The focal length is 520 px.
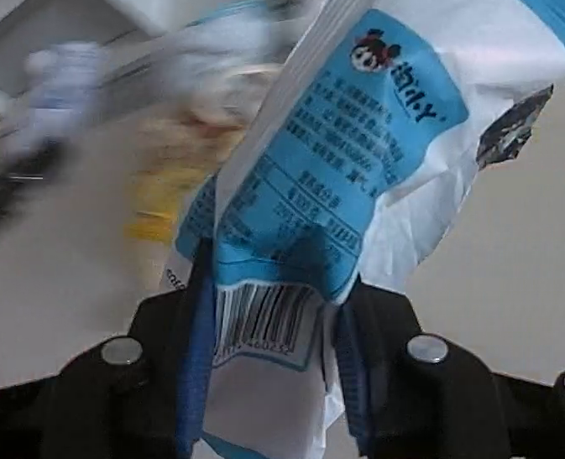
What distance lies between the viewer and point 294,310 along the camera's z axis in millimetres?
103

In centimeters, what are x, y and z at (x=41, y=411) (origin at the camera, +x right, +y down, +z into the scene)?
(-3.7, 3.0, 7.1)

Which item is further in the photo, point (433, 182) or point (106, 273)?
point (106, 273)

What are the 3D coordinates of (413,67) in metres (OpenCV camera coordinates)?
(0.024, -0.029, 0.089)

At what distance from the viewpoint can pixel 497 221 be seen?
0.230 meters

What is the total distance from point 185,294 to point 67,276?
322 millimetres

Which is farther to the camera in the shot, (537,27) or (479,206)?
(479,206)

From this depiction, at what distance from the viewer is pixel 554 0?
0.098 meters

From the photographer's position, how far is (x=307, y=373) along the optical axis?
105mm

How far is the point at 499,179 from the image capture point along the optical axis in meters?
0.235

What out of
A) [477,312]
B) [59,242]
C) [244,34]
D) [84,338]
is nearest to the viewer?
[477,312]

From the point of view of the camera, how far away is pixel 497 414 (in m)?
0.067

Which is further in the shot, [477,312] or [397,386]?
[477,312]

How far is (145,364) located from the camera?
0.261 feet

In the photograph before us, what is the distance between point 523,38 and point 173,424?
3.82 inches

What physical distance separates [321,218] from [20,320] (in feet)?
1.274

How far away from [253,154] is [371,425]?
2.25 inches

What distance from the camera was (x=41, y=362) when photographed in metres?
0.369

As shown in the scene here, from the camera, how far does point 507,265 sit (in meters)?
0.223

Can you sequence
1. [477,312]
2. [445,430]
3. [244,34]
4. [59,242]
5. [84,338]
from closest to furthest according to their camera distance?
[445,430] → [477,312] → [244,34] → [84,338] → [59,242]

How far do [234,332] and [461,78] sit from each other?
0.227ft

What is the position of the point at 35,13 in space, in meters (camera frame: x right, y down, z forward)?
(-0.223, -0.185, 0.394)

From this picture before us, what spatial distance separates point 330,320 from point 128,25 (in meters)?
0.410
